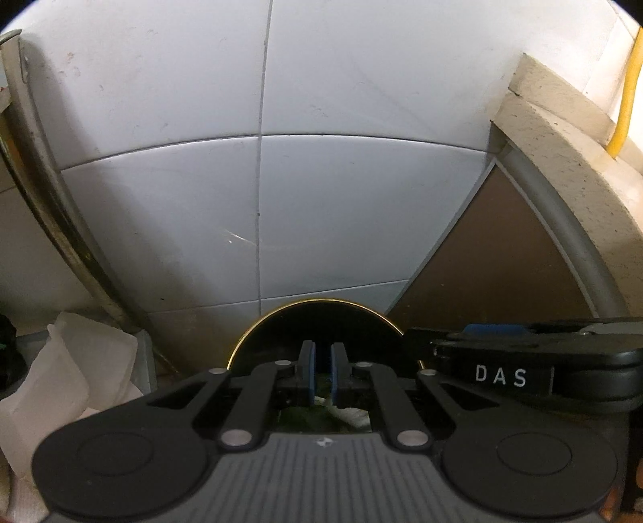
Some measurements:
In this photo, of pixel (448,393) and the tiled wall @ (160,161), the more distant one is the tiled wall @ (160,161).
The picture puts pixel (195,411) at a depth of sixty-six millimetres.
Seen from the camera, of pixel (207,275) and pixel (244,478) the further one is pixel (207,275).
